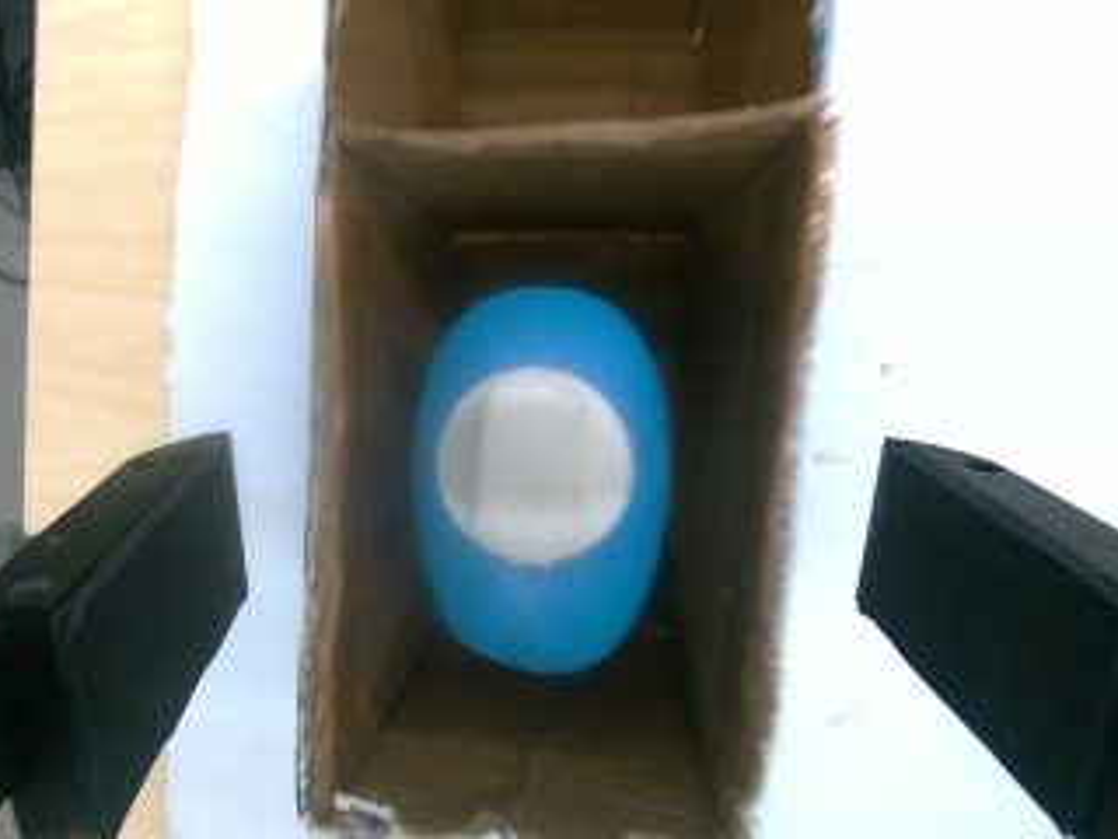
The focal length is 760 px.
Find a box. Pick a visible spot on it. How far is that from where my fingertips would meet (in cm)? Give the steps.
Where the fingertips would meet: pixel (540, 471), depth ≈ 11.4 cm
Box: pixel (361, 526), depth ≈ 17.6 cm
Ahead = object depth - fingertip depth = 17.6 - 11.4 = 6.2 cm
Right of the fingertips ≈ -3.6 cm
Down from the fingertips ≈ 1.7 cm
Straight-line distance = √(ahead² + right² + down²) = √(6.2² + (-3.6)² + 1.7²) = 7.4 cm
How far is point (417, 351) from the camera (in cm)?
22.6
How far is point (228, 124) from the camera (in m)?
0.333
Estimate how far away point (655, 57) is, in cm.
29.6
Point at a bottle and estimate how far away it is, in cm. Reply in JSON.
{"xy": [539, 480], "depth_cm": 11.7}
